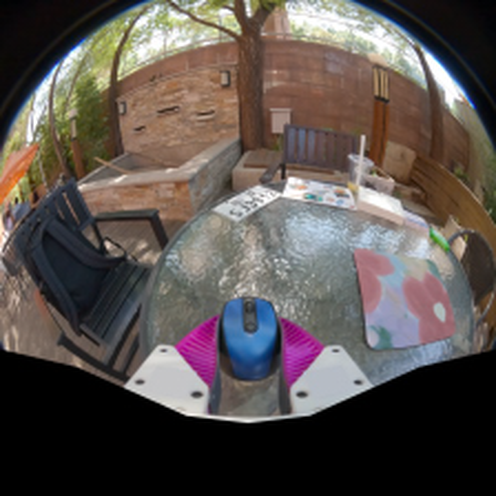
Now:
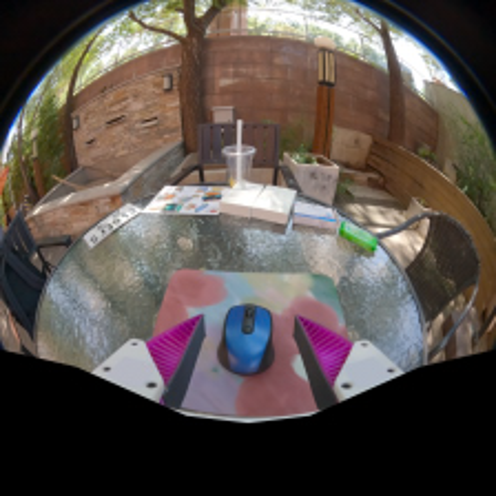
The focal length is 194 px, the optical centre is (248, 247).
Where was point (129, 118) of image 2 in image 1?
[184, 109]
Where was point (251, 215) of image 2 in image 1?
[379, 214]
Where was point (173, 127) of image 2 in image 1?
[231, 123]
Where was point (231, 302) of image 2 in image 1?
[399, 273]
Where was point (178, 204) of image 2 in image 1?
[317, 195]
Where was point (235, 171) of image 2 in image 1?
[355, 177]
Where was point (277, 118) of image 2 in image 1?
[332, 126]
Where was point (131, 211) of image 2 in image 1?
[269, 193]
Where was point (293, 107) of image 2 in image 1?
[346, 116]
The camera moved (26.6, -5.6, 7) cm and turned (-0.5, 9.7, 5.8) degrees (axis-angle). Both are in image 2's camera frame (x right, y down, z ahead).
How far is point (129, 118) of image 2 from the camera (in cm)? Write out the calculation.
In image 1: (184, 109)
Lens distortion: too large to triangulate
Depth by eye ≈ 221.4 cm
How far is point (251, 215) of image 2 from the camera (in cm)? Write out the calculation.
In image 1: (379, 214)
Lens distortion: too large to triangulate
Depth by eye ≈ 41.4 cm
